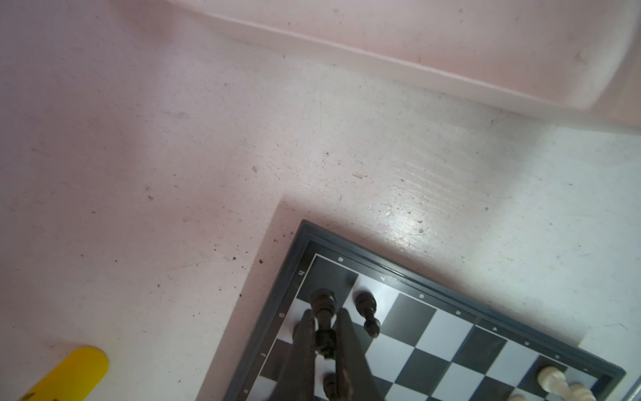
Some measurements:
the spot at pixel (516, 63) distance from viewpoint: 127 mm
the spot at pixel (83, 180) distance from viewpoint: 128 mm
the spot at pixel (72, 111) distance from viewpoint: 120 mm
the spot at pixel (462, 61) distance from viewpoint: 125 mm
the spot at pixel (169, 174) distance from viewpoint: 130 mm
